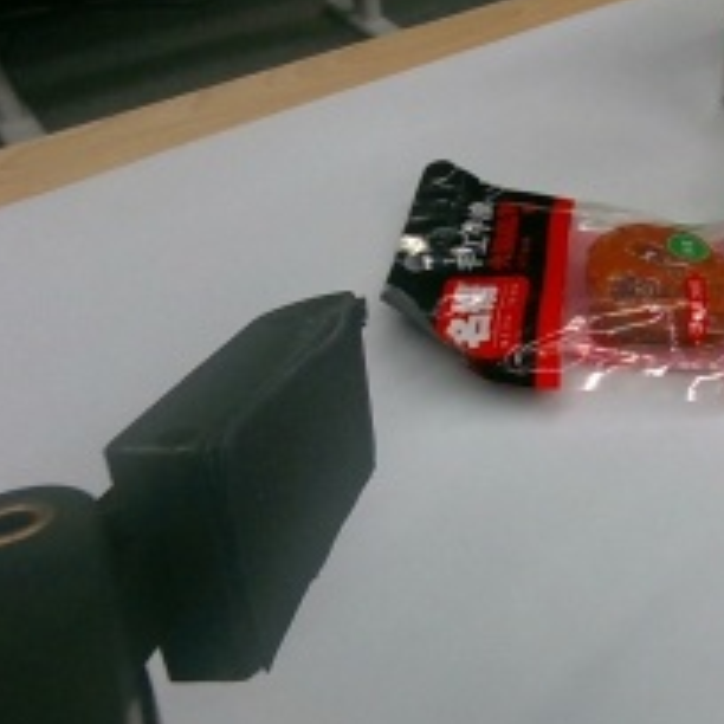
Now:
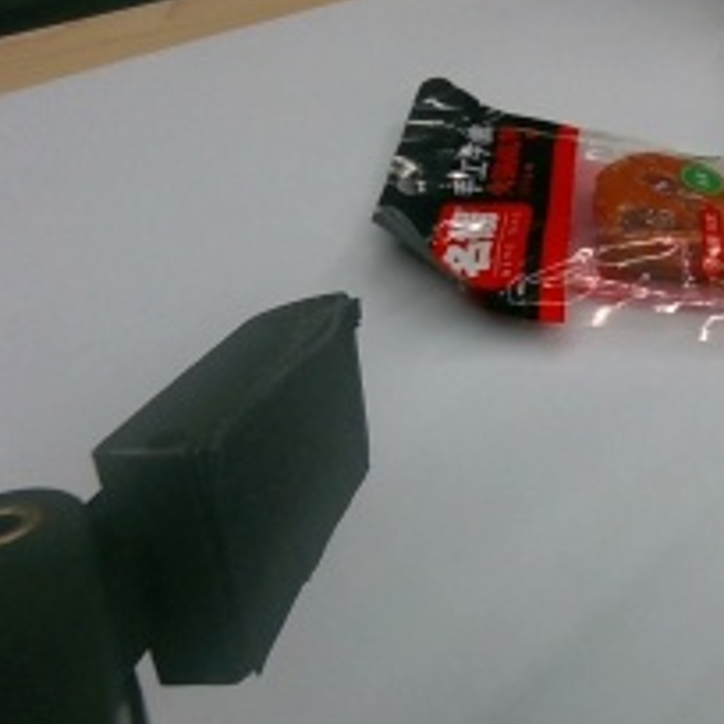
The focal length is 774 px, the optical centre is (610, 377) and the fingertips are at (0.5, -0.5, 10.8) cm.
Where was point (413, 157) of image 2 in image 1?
[419, 235]
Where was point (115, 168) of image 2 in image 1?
[148, 254]
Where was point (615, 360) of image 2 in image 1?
[608, 422]
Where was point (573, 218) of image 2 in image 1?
[566, 288]
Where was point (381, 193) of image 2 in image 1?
[389, 271]
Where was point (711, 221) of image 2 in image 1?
[696, 288]
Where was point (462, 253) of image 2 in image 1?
[464, 326]
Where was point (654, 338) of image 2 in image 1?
[644, 401]
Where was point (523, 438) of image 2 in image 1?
[521, 499]
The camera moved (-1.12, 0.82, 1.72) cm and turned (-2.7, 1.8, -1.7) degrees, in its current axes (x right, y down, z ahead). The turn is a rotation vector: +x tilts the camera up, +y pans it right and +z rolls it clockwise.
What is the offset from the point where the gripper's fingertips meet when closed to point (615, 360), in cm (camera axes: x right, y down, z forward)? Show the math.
Match in image 1: (608, 422)
Lens distortion: small
With the camera's turn undone = (608, 422) rotated by (2.7, -1.8, 1.7) degrees = (583, 385)
Shift in x = 583 - 615 = -32 px
Pixels from centre = 583 - 610 = -27 px
Depth = (focal length · move right - pixels from centre · move ahead) / shift = (774 · (-1.12) - (-27) · 1.72) / (-32) = (-866.88 - (-46.44)) / (-32) = -820.44 / (-32) = 25.6 cm
Right of the camera = (x - centre x) · depth / focal length = (615 - 610) · 25.6 / 774 = 0.2 cm
Down from the camera = (y - centre y) · depth / focal length = (360 - 377) · 25.6 / 774 = -0.6 cm
Offset = (right, down, depth) - fingertips = (0.2, -0.6, 25.6) - (0.5, -0.5, 10.8) = (-0.3, -0.1, 14.8) cm
Would closing now pinch that exact spot? no
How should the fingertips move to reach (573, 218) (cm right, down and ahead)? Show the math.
Match in image 1: (566, 288)
Lens distortion: small
With the camera's turn undone = (566, 288) rotated by (2.7, -1.8, 1.7) degrees = (544, 249)
Shift in y = 249 - 218 = 31 px
Pixels from centre = 249 - 377 = -128 px
Depth = (focal length · move down - pixels from centre · move ahead) / shift = (774 · 0.82 - (-128) · 1.72) / 31 = (634.68 - (-220.16)) / 31 = 854.84 / 31 = 27.6 cm
Right of the camera = (x - centre x) · depth / focal length = (573 - 610) · 27.6 / 774 = -1.3 cm
Down from the camera = (y - centre y) · depth / focal length = (218 - 377) · 27.6 / 774 = -5.7 cm
Offset = (right, down, depth) - fingertips = (-1.3, -5.7, 27.6) - (0.5, -0.5, 10.8) = (-1.8, -5.2, 16.8) cm
Would closing now pinch that exact spot? no
